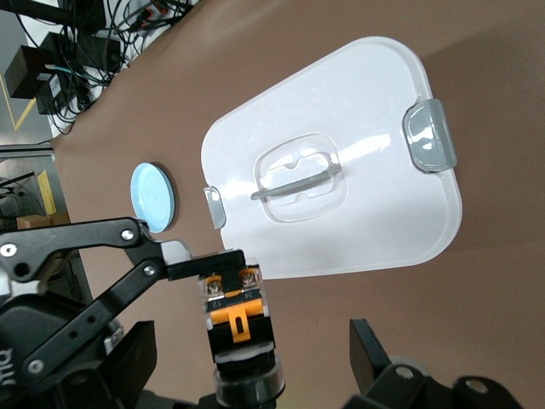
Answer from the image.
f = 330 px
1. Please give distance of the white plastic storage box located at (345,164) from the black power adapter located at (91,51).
88.1 cm
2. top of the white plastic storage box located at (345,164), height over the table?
16.1 cm
